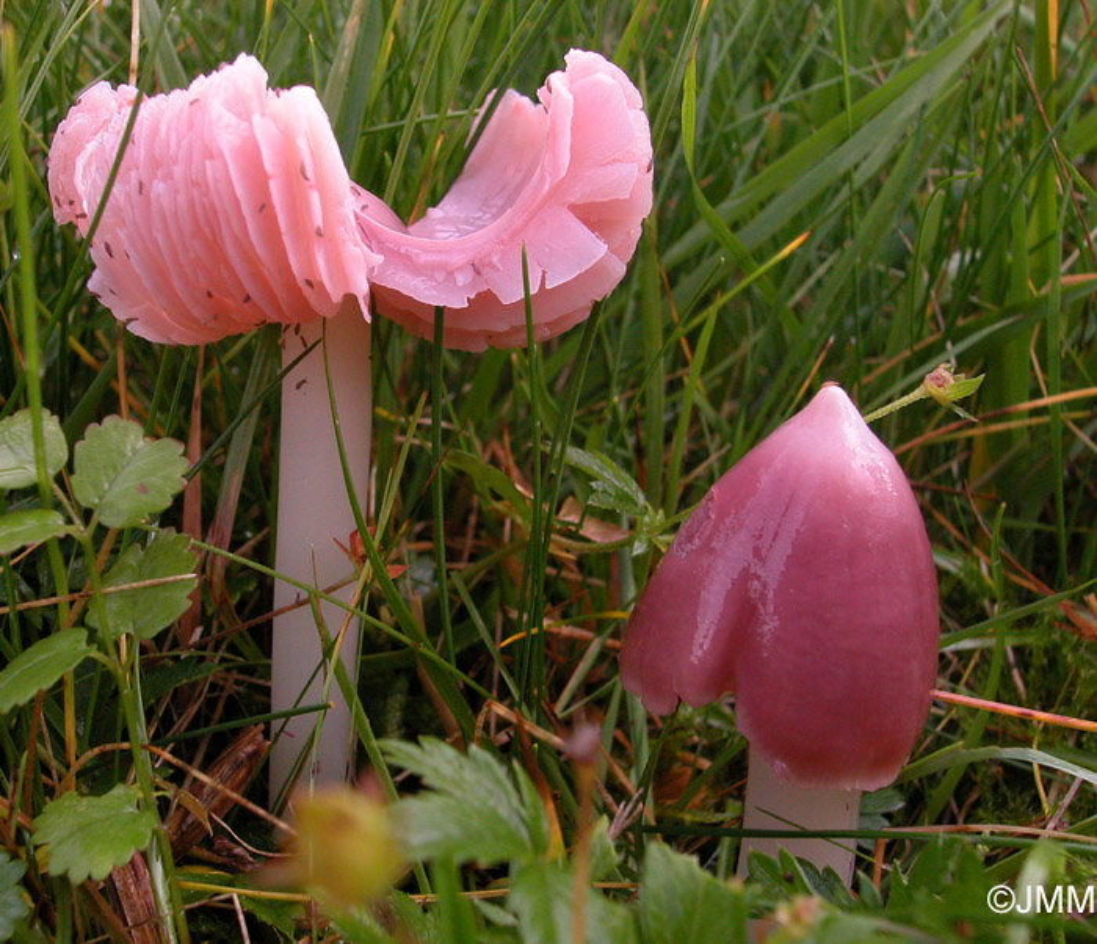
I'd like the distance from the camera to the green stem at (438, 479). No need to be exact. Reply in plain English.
189 mm from the camera.
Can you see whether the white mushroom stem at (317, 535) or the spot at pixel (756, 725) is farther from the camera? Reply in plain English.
The white mushroom stem at (317, 535).
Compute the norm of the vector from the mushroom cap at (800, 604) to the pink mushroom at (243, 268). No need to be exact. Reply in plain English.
Straight line: 68 mm.
